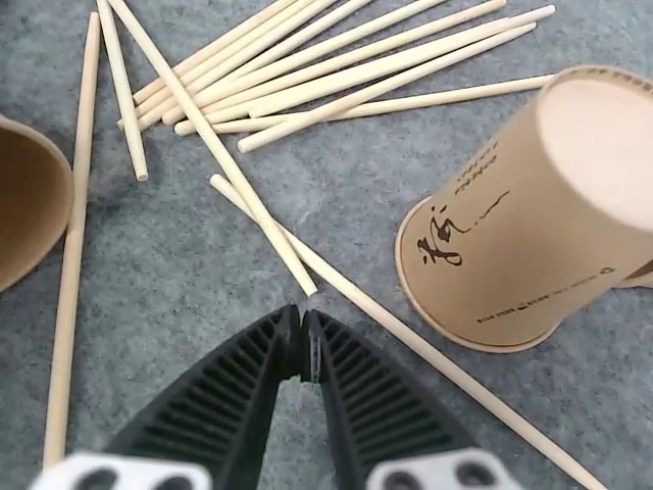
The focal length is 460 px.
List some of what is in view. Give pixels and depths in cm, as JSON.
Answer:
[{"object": "upside-down cup", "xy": [531, 226], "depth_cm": 12.0}, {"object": "loose chopstick", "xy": [256, 204], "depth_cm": 18.1}]

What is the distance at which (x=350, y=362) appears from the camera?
0.356 feet

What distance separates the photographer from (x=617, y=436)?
0.173m

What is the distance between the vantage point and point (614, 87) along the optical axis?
0.122 metres

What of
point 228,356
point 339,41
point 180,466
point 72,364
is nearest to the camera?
point 180,466

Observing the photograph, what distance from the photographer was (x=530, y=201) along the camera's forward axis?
0.116 meters

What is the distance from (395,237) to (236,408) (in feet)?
0.379

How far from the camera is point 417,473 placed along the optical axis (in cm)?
7.5

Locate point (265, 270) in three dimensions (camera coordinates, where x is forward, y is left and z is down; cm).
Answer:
(17.9, 2.1, 1.0)

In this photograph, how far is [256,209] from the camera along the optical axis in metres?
0.181

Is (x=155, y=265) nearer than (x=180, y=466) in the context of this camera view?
No

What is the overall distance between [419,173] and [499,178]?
0.273 ft

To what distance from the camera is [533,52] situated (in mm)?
240

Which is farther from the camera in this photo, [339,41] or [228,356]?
[339,41]

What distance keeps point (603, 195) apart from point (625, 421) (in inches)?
4.56

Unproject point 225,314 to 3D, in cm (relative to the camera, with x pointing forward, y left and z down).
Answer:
(17.1, 3.5, 2.6)

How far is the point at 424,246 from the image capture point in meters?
0.166

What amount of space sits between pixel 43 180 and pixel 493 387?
7.03 inches
